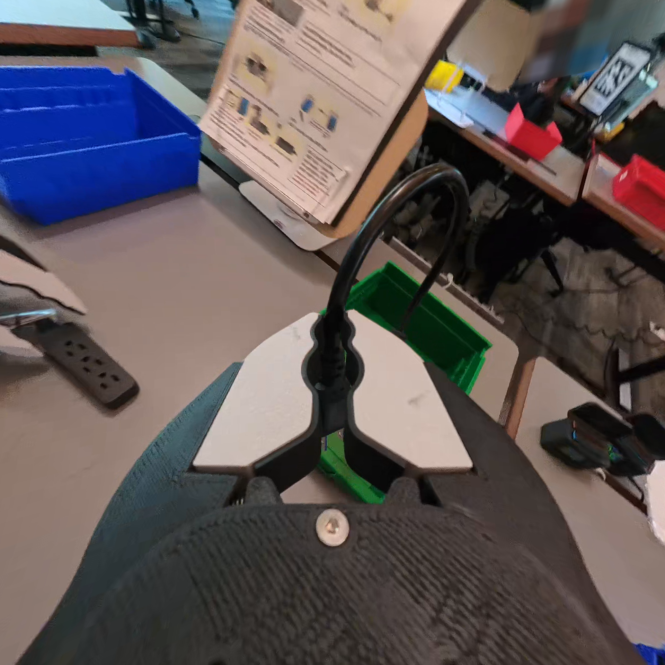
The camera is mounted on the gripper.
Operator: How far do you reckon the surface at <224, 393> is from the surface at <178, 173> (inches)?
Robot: roughly 23 inches
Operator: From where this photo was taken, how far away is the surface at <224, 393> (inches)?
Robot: roughly 3 inches
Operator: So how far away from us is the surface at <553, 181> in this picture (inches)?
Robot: roughly 50 inches
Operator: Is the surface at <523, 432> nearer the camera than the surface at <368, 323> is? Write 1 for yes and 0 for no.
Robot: 0
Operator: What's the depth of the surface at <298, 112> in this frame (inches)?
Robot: roughly 17 inches
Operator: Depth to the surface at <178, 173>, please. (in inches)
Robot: roughly 20 inches
